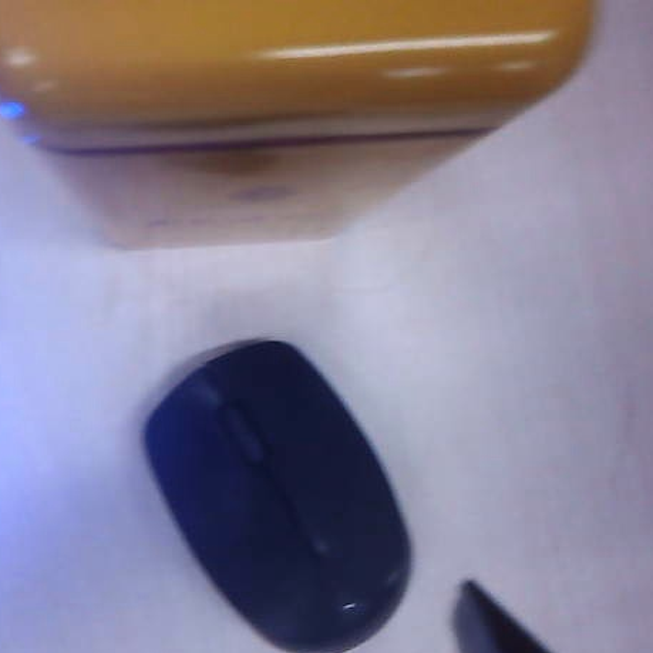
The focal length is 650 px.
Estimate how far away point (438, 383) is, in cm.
22.3
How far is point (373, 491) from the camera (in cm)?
19.4
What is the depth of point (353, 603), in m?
0.189
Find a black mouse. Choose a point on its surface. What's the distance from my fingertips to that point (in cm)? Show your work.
Where the fingertips would meet: at (199, 591), depth ≈ 9.6 cm
Black mouse: at (272, 480), depth ≈ 18.7 cm
Forward = object depth - fingertip depth = 18.7 - 9.6 = 9.1 cm
Right of the fingertips ≈ 1.3 cm
Down from the fingertips ≈ 0.3 cm
Straight-line distance = √(forward² + right² + down²) = √(9.1² + 1.3² + 0.3²) = 9.2 cm
